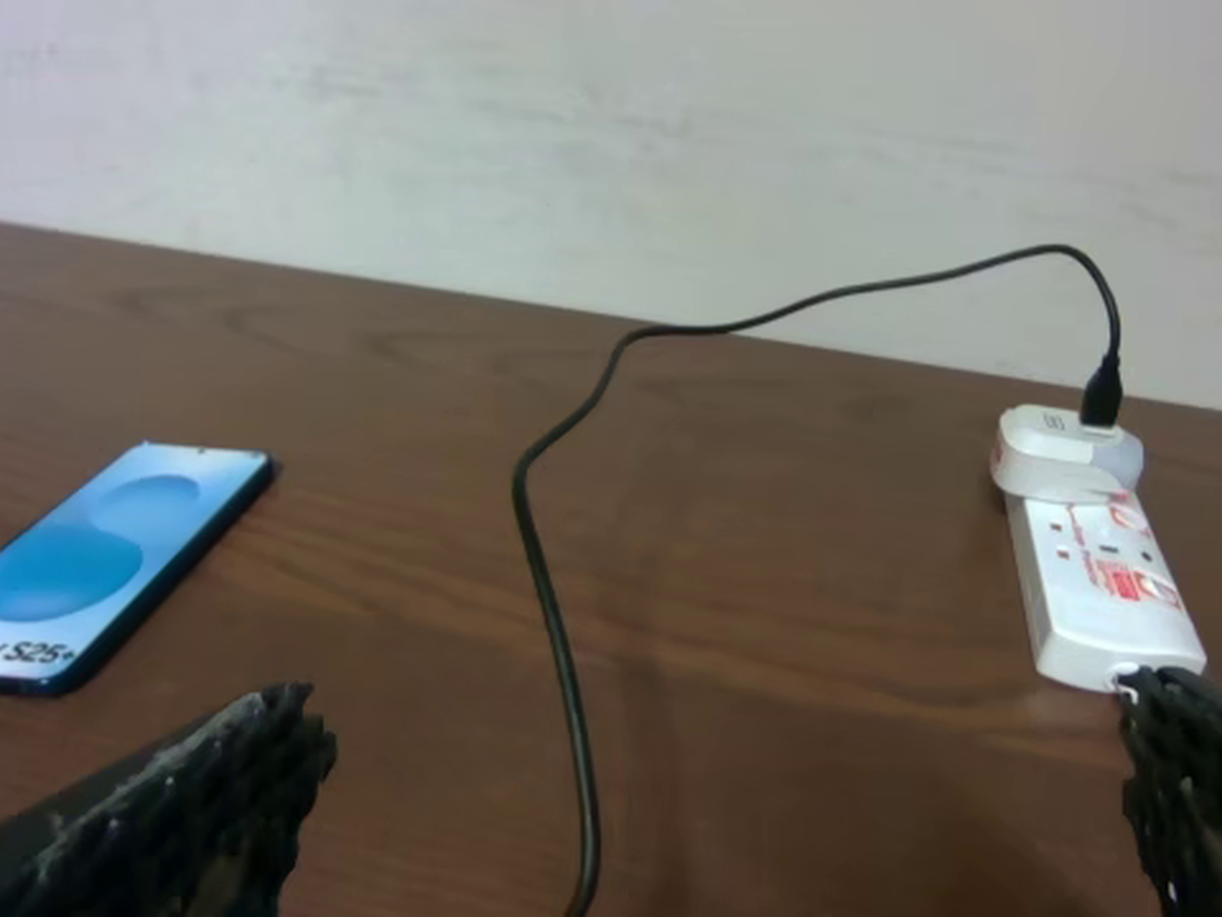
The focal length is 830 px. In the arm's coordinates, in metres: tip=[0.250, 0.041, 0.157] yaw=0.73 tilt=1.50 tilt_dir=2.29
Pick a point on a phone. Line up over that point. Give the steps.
Phone: pixel (52, 602)
Spot straight below the gripper: below the picture
Offset right in the picture: about -0.248 m
Offset up in the picture: about 0.186 m
Picture right, in the arm's axes = (cos(yaw), sin(yaw)) = (cos(0.73), sin(0.73)) = (0.745, 0.667)
Picture up, in the arm's axes = (-sin(yaw), cos(yaw)) = (-0.667, 0.745)
Move = offset right * picture right + offset up * picture up = -0.248 * (0.745, 0.667) + 0.186 * (-0.667, 0.745) = (-0.309, -0.027) m
Goal = tip + move = (0.250, 0.041) + (-0.309, -0.027) = (-0.059, 0.014) m
Length of the move = sqrt((-0.309)^2 + (-0.027)^2) = 0.310 m
Lined up before the move (within 0.02 m)? 0.310 >= 0.02, so no
